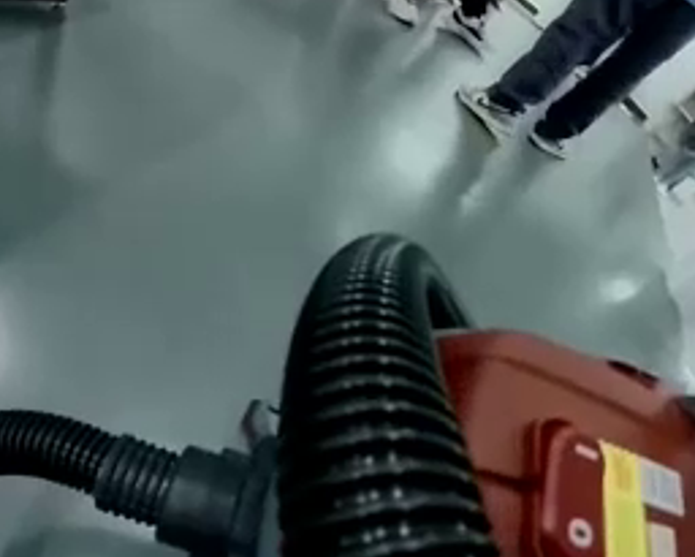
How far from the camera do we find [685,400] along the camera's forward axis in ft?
0.518

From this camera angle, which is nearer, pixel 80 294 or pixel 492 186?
pixel 80 294

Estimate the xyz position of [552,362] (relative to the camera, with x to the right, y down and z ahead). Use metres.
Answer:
(0.084, 0.033, 0.153)

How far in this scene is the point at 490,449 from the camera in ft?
0.394

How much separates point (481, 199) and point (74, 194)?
902mm

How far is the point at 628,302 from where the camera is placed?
1.145 m

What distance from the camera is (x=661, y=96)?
11.922 ft

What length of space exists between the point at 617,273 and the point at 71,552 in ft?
5.048

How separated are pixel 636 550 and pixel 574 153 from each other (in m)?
2.021

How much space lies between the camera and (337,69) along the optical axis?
117.0 centimetres

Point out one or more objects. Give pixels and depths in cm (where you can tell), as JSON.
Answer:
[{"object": "hose", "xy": [384, 501]}, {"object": "coupling", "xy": [194, 495], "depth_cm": 19.3}]

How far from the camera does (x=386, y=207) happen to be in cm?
87.5

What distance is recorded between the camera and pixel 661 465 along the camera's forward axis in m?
0.134

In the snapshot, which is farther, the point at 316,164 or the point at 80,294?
the point at 316,164

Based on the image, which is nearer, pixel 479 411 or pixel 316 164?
pixel 479 411

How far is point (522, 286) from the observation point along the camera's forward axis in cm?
91.8

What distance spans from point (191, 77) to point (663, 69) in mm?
4791

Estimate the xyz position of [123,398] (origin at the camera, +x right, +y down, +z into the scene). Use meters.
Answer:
(-0.274, 0.131, 0.466)
